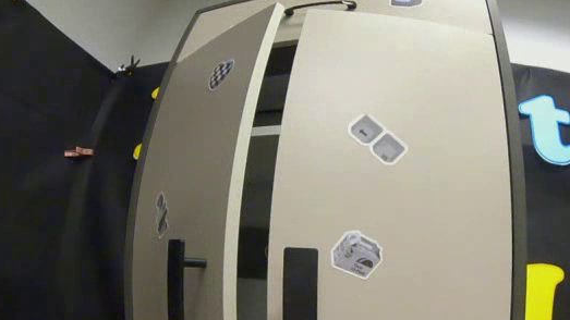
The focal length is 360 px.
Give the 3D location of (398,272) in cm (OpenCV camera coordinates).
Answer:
(10.1, 11.7, 29.1)

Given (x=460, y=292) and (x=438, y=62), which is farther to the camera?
(x=438, y=62)

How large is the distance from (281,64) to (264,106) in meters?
0.197

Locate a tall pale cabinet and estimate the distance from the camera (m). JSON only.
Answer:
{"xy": [396, 281], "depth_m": 0.288}

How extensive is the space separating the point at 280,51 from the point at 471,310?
19.26 inches

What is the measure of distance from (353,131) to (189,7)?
205.7cm

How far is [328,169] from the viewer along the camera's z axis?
33.8 cm

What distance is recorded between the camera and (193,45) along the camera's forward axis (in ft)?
1.926

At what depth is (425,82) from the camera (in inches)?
14.09

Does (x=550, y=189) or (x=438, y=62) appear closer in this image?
(x=438, y=62)

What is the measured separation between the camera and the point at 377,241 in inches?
12.00

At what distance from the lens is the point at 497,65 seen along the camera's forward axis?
1.168 feet

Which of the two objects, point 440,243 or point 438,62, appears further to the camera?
point 438,62

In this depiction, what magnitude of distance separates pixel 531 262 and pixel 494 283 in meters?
0.661

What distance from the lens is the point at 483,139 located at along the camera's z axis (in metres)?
0.322

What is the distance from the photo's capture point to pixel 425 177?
0.318m

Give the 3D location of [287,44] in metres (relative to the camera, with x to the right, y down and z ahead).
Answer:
(-0.008, -0.204, 0.521)

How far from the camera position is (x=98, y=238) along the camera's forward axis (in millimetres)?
875
